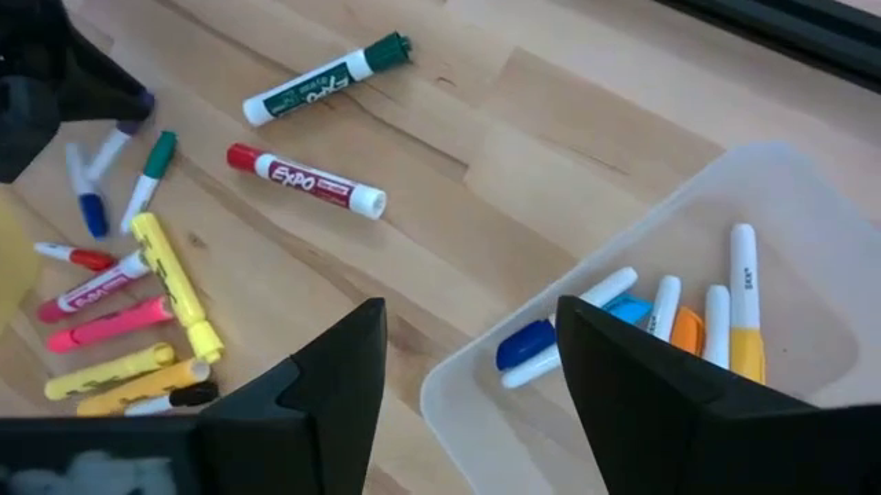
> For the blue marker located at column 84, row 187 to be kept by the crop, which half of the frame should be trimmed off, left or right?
Right
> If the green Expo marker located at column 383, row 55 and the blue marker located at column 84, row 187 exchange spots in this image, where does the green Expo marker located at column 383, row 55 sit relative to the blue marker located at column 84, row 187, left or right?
Left
